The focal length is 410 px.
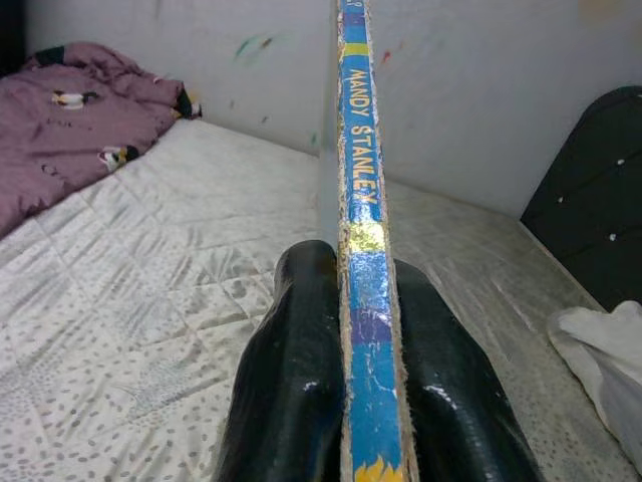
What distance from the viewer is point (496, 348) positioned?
0.792 meters

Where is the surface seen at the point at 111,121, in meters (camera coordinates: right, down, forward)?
(-0.556, -0.307, 1.069)

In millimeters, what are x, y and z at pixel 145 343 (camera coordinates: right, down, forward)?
(-238, 142, 545)

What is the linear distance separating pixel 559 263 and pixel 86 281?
1300mm

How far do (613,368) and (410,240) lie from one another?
52.6cm

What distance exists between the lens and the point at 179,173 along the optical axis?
100.9 centimetres

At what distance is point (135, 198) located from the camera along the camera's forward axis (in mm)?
853

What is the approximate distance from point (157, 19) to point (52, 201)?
2.772 ft

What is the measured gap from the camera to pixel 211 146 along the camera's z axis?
48.70 inches

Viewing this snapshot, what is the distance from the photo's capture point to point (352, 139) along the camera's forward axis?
82mm

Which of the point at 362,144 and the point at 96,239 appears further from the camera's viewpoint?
the point at 96,239

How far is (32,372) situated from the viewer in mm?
466

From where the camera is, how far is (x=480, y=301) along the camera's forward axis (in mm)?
931

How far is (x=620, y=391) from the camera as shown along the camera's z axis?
2.220 ft

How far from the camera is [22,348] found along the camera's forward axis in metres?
0.486

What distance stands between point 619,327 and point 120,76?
1.473 meters

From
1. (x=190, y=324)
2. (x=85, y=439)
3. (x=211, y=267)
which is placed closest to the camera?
(x=85, y=439)

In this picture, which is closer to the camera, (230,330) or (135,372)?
(135,372)

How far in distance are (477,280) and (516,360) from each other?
0.274 m

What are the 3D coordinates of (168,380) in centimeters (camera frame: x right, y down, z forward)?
(-19.4, 17.8, 50.7)

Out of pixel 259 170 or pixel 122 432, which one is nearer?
pixel 122 432

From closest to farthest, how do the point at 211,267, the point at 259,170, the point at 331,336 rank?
the point at 331,336 < the point at 211,267 < the point at 259,170

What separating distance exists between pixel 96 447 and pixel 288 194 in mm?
775
